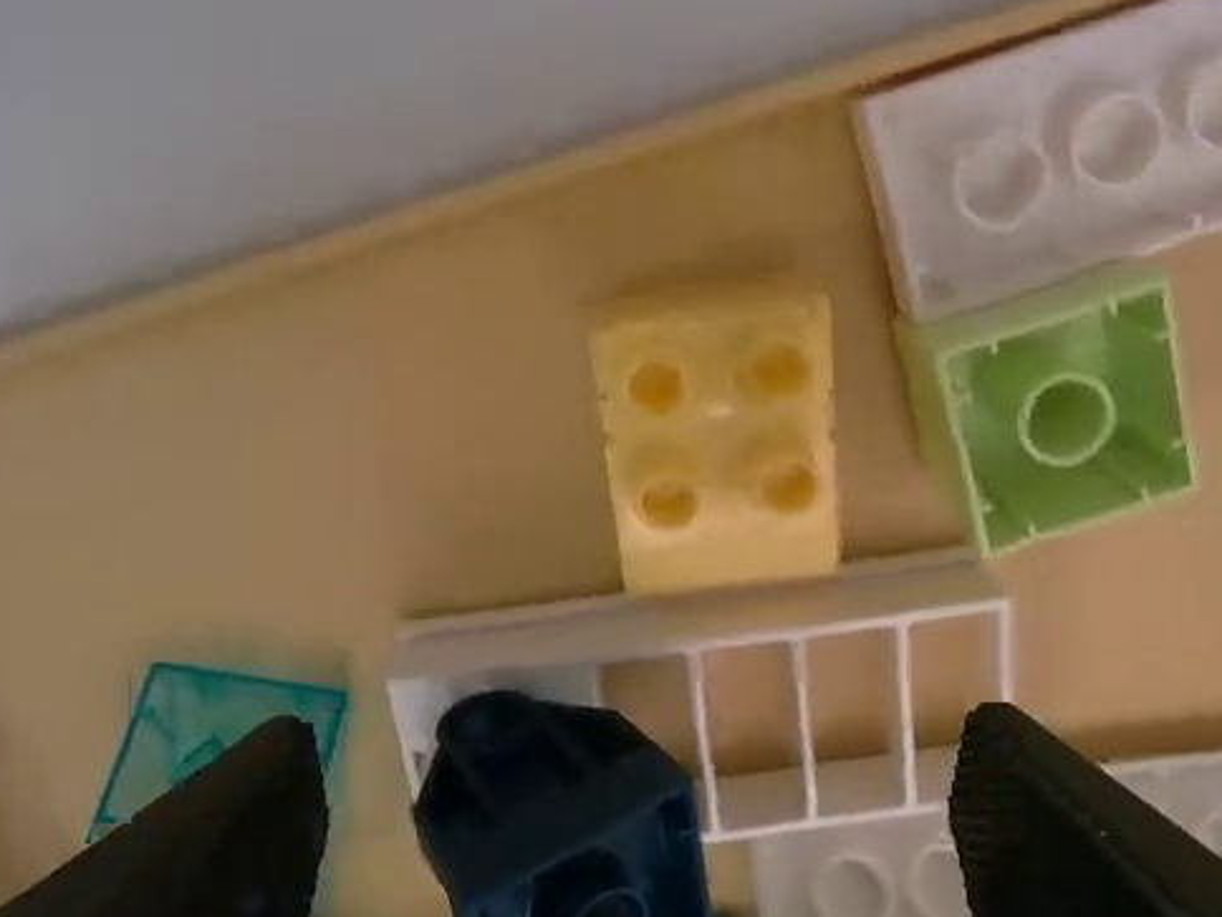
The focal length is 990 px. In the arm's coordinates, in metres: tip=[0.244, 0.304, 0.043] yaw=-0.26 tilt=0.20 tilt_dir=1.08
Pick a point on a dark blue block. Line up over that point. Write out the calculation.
Dark blue block: at (579, 855)
Where the gripper would land: (625, 556)
Gap right in the image ~ -0.007 m
Gap up in the image ~ -0.031 m
Image right, in the arm's axes = (cos(yaw), sin(yaw)) = (cos(-0.26), sin(-0.26)) = (0.966, -0.257)
Image up, in the arm's axes = (-sin(yaw), cos(yaw)) = (0.257, 0.966)
Move = gap right * image right + gap up * image up = -0.007 * (0.966, -0.257) + (-0.031) * (0.257, 0.966) = (-0.015, -0.028) m
New position = tip + move = (0.244, 0.304) + (-0.015, -0.028) = (0.229, 0.276) m
Distance to move = sqrt((-0.015)**2 + (-0.028)**2) = 0.032 m
Lined up to begin with (within 0.02 m)? 0.032 >= 0.02, so no
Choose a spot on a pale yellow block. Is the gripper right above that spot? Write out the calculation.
Pale yellow block: at (723, 438)
Where the gripper would land: (625, 556)
Gap right in the image ~ 0.014 m
Gap up in the image ~ 0.019 m
Image right, in the arm's axes = (cos(yaw), sin(yaw)) = (cos(-0.26), sin(-0.26)) = (0.966, -0.257)
Image up, in the arm's axes = (-sin(yaw), cos(yaw)) = (0.257, 0.966)
Move = gap right * image right + gap up * image up = 0.014 * (0.966, -0.257) + 0.019 * (0.257, 0.966) = (0.018, 0.015) m
New position = tip + move = (0.244, 0.304) + (0.018, 0.015) = (0.262, 0.319) m
Distance to move = sqrt(0.018**2 + 0.015**2) = 0.023 m
Lined up (within 0.02 m)? 0.023 >= 0.02, so no
